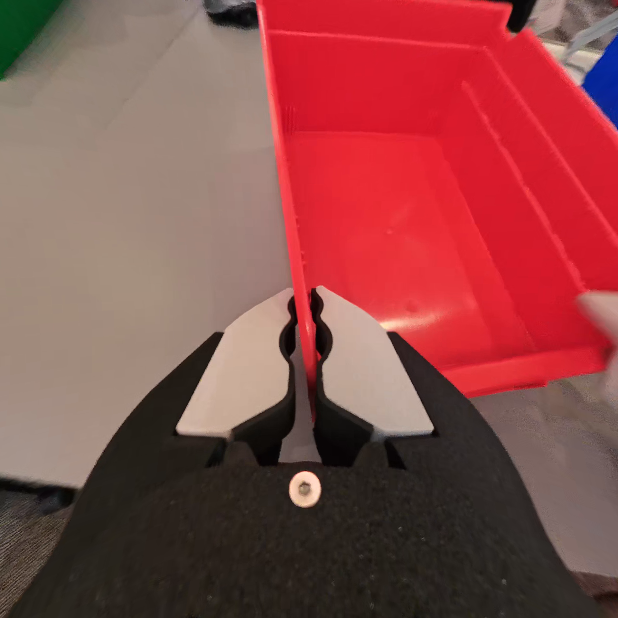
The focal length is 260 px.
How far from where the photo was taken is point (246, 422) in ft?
0.21

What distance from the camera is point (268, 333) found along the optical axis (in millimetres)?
94

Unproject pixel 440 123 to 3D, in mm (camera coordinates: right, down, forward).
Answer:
(144, -203, 285)

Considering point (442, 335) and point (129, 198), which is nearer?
point (442, 335)

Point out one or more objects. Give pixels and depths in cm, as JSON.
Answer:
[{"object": "red bin", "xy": [418, 234], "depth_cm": 24.5}, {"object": "grey table", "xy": [134, 234], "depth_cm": 22.5}]

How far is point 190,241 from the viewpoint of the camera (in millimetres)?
227

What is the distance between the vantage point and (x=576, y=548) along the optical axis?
0.522 feet

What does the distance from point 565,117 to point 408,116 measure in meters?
0.14

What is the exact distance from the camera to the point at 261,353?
3.35 inches

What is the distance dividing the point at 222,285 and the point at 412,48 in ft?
0.87

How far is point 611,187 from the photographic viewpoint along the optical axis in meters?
0.16

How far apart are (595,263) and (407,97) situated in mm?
223

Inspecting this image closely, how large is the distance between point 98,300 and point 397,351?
222 mm

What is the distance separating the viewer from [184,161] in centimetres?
26.5

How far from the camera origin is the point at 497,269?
0.24m

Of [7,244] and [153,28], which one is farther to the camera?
[153,28]

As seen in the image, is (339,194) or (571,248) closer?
(571,248)

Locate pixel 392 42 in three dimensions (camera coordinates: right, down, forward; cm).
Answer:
(7.1, -22.9, 22.2)
